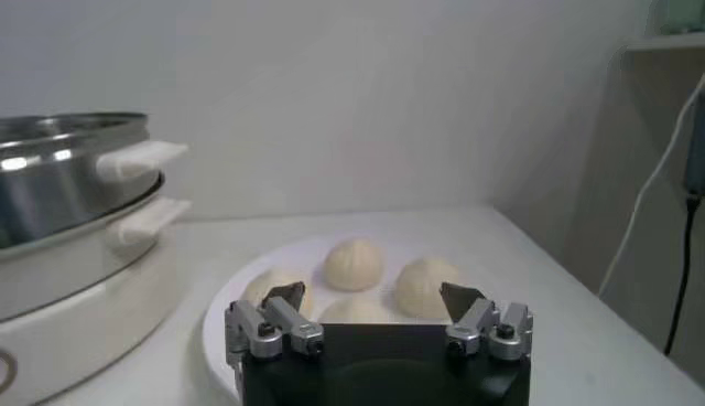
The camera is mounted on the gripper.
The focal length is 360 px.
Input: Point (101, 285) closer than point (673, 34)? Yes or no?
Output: yes
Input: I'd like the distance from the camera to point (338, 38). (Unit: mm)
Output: 579 mm
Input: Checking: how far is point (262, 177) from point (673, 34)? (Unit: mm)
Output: 768 mm
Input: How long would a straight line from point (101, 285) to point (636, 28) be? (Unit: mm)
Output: 853 mm
